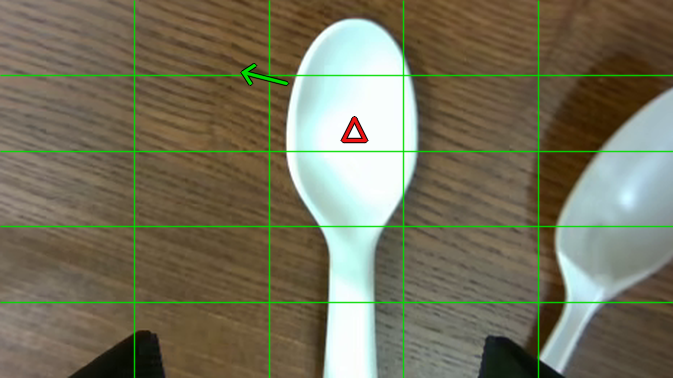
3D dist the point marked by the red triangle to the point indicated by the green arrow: 0.03 meters
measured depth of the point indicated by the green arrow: 0.12 meters
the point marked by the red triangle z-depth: 0.12 meters
